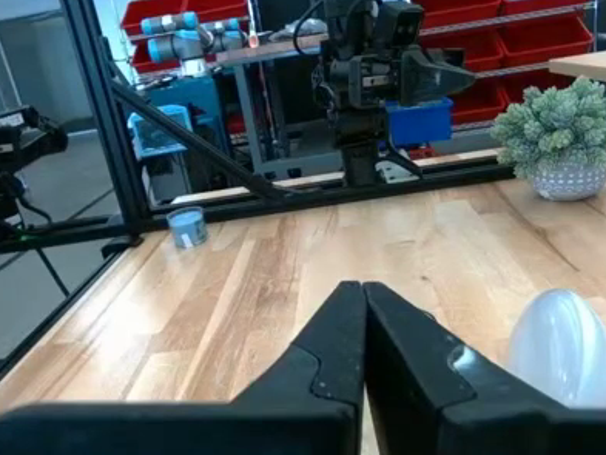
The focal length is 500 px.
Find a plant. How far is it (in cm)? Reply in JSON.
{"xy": [560, 130], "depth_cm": 57.0}
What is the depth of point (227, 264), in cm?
61.6
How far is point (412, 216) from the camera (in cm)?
66.4
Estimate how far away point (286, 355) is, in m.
0.071
